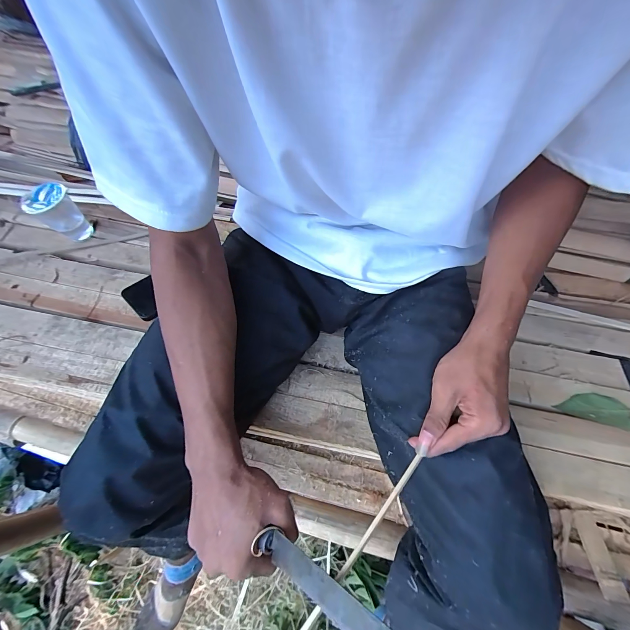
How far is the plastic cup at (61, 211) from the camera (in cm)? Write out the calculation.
Edges: (25, 194), (92, 236)
Physical size ≈ 14.6 cm
Apparent size = √((92 − 25)² + (236 − 194)²) = 79 px
Focal length ≈ 300 px
Depth = focal length × physical size ÷ apparent size = 300 × 14.6 ÷ 79 = 55.4 cm
